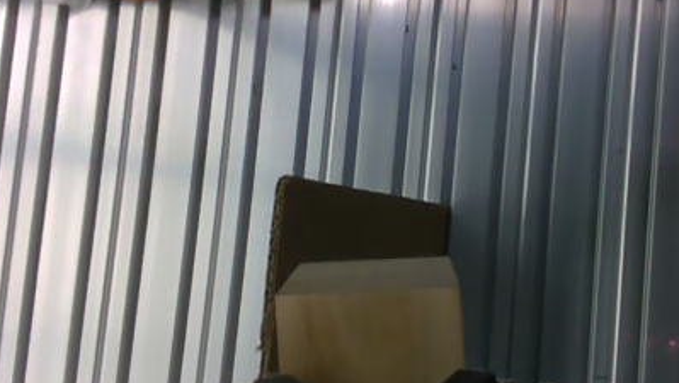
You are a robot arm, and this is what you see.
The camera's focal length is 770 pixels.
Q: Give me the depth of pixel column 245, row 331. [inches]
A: 24.2 inches
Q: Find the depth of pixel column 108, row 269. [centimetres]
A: 62.2 centimetres
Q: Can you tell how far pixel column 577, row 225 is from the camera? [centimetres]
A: 60.6 centimetres
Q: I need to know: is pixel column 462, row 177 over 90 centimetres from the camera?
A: No
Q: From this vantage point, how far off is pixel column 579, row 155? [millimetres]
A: 608 millimetres
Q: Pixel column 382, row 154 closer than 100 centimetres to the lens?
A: Yes
